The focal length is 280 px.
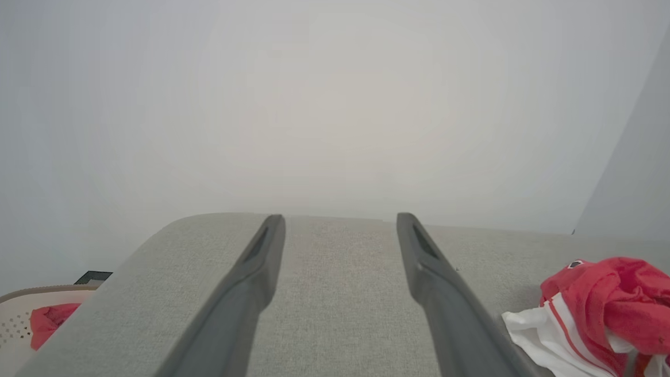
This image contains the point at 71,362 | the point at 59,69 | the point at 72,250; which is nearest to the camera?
the point at 71,362

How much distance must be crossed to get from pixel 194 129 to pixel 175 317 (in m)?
0.409

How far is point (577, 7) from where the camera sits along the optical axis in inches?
19.42

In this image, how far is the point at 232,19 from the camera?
1.612ft

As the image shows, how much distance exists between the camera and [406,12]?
0.493 metres

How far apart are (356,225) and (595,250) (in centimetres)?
37.0

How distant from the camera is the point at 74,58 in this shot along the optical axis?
1.690 ft

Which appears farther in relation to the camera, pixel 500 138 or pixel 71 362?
pixel 500 138

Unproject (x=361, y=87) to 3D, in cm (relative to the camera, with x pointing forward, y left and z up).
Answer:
(55.6, -5.3, 20.4)

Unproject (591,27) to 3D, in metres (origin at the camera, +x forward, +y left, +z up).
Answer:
(0.511, -0.517, 0.323)

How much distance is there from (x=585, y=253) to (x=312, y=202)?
51.6 cm

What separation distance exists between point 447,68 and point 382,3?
0.178m

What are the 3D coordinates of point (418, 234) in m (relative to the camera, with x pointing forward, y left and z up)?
(0.090, -0.026, -0.014)

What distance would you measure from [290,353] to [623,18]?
833mm

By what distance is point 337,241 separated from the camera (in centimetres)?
41.7

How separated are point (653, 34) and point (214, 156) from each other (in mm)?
977

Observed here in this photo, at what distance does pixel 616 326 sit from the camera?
0.729 ft

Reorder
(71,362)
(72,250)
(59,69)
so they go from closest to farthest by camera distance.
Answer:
(71,362) → (59,69) → (72,250)

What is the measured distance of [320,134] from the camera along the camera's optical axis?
603 millimetres

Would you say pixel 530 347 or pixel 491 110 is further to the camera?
pixel 491 110

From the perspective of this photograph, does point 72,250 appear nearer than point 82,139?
No

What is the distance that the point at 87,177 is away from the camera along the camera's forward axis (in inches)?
25.25

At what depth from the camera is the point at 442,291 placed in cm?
7.0
